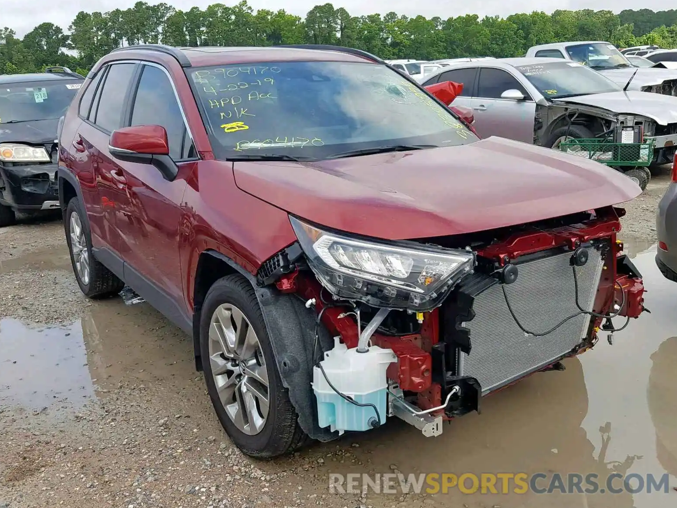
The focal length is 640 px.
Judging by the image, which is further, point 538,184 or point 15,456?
point 15,456

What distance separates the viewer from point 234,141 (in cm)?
309

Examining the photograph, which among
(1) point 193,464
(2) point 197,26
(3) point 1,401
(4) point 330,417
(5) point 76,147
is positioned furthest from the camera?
(2) point 197,26

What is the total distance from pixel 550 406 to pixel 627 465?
543 mm

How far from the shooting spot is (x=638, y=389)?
3.43 meters

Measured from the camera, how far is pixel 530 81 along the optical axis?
9.14 metres

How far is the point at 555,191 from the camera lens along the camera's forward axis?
2.56 m

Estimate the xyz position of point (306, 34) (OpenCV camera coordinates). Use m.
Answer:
(-2.93, -19.96, 58.40)

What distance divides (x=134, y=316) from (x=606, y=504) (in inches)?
140

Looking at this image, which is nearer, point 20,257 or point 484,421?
point 484,421

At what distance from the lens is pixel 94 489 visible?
9.20 feet

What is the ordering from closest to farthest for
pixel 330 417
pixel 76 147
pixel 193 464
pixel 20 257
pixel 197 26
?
pixel 330 417 → pixel 193 464 → pixel 76 147 → pixel 20 257 → pixel 197 26

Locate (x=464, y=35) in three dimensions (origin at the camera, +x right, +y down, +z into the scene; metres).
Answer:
(11.04, -19.11, 56.37)

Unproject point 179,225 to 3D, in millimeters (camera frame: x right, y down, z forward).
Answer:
(-769, -136, 3113)

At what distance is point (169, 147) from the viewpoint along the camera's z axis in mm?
3319

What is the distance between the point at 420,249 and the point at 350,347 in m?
0.46

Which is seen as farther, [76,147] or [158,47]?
[76,147]

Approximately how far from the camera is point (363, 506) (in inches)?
103

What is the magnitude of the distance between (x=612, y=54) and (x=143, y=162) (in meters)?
12.3

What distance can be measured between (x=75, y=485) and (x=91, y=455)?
238 millimetres

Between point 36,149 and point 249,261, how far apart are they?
20.5ft

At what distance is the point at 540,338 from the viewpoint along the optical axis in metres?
2.78

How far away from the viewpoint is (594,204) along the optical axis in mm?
2565
